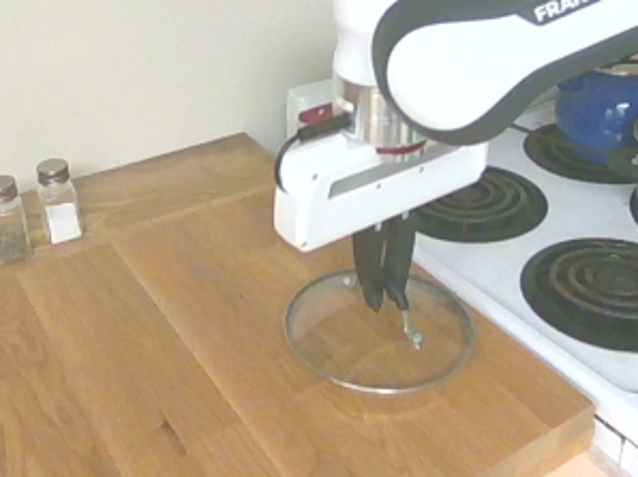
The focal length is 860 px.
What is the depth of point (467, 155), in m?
0.72
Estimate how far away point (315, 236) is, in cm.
64.6
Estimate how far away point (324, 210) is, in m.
0.64
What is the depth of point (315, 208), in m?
0.64
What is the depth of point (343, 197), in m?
0.65
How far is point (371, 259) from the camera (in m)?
0.71
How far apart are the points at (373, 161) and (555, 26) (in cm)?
22.6
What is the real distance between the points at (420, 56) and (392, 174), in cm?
19.7
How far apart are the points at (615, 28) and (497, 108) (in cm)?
7.7
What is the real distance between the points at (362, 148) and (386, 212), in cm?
6.9
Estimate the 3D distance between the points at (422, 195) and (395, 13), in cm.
23.1
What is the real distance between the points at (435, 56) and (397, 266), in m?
0.29
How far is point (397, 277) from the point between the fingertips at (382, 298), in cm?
2.9
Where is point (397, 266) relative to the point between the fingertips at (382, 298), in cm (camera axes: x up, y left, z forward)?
3.2, -1.1, -2.0
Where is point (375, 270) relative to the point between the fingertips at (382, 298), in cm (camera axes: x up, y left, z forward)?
3.0, 0.8, -3.5
